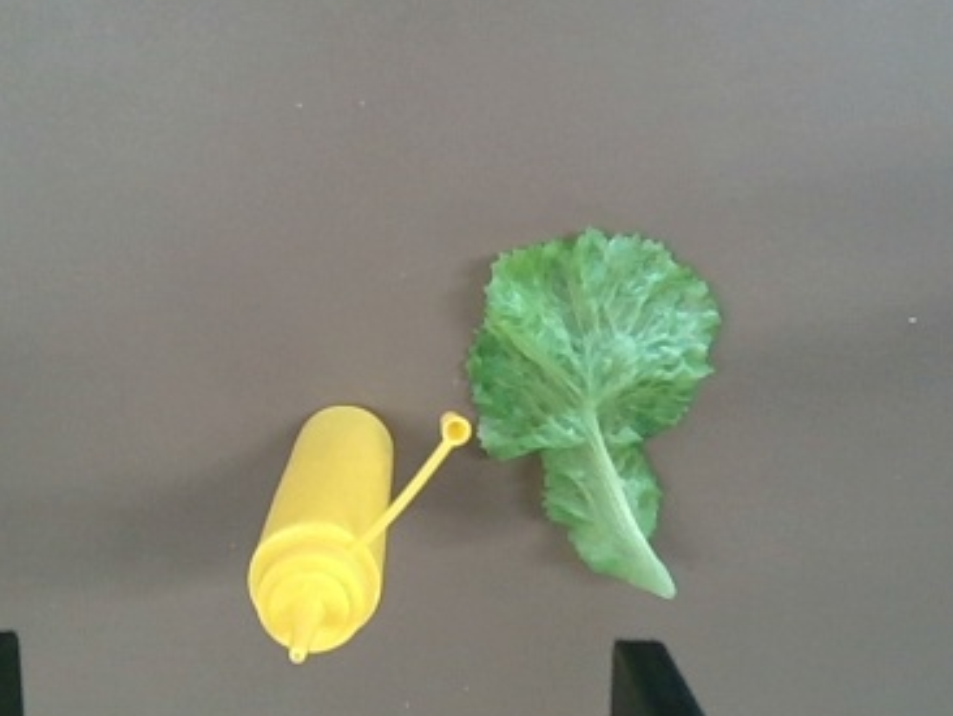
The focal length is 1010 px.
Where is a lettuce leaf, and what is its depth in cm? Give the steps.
Location: (589, 344)
Edges: (562, 525), (612, 235)
Size in pixels = √((612 - 562)² + (525 - 235)²) = 294 px
Actual size ≈ 13.8 cm
Depth = focal length × actual size / size in pixels = 1010 × 13.8 / 294 = 47.4 cm
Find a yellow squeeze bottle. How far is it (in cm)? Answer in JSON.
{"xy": [318, 563], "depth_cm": 34.5}
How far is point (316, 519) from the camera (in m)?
0.362
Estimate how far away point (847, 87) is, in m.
0.450
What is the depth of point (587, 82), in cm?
45.3
